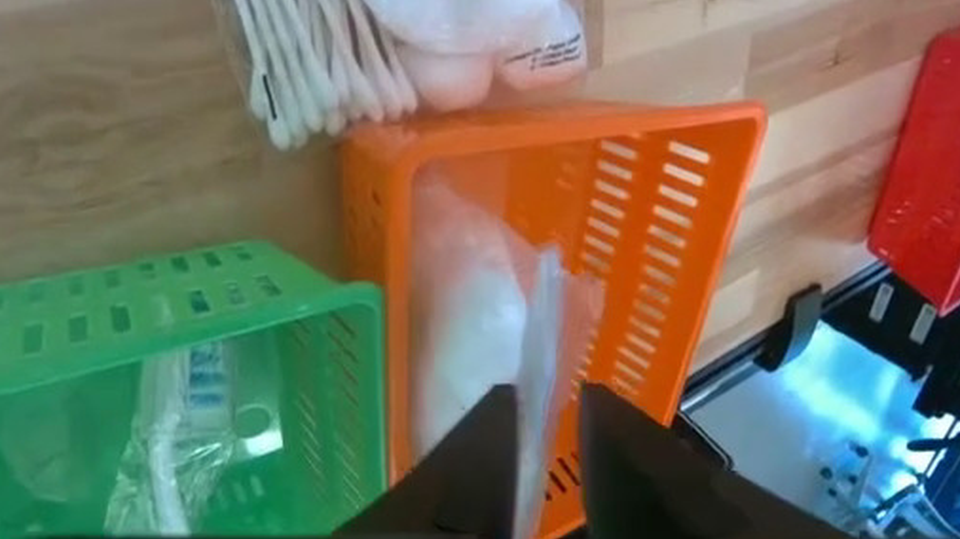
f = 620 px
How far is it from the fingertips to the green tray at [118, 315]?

About 3.4 inches.

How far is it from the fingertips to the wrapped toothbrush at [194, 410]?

About 4.0 inches.

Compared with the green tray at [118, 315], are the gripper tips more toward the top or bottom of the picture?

Bottom.

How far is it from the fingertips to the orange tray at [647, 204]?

About 4.3 inches.

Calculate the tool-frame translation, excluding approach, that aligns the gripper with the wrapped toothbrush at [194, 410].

Left: 3.5 inches, down: 1.0 inches.

